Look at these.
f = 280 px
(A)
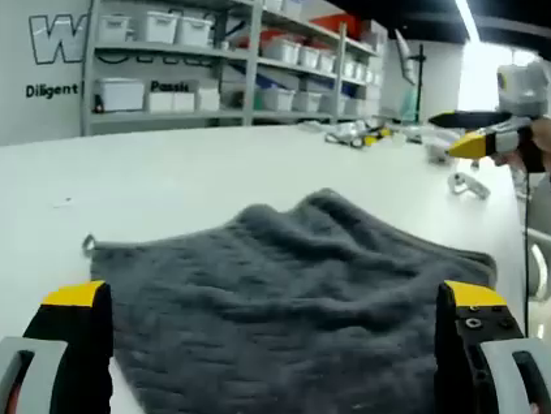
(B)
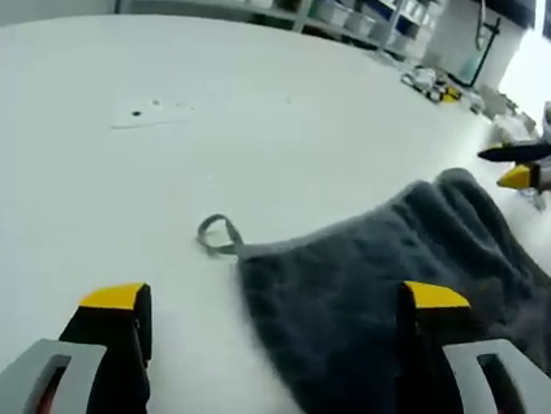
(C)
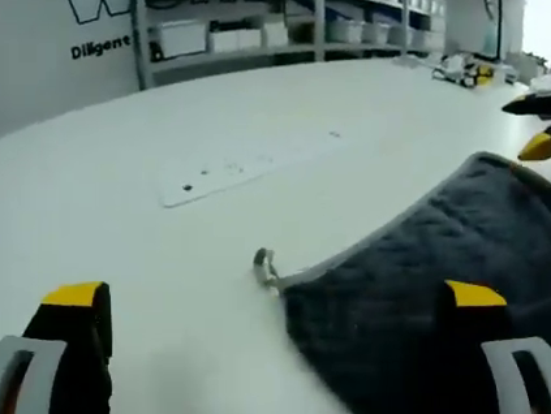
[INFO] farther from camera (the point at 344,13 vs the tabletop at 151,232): the point at 344,13
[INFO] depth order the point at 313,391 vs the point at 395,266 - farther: the point at 395,266
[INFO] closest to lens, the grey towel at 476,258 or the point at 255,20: the grey towel at 476,258
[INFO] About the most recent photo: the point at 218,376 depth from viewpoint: 0.14 metres
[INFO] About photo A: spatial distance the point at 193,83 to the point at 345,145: 2.20 metres
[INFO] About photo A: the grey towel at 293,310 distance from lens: 0.21 metres
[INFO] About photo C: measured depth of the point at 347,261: 0.19 metres
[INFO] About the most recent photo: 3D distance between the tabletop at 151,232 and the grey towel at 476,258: 0.28 metres
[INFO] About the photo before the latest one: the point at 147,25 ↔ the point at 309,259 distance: 0.66 metres
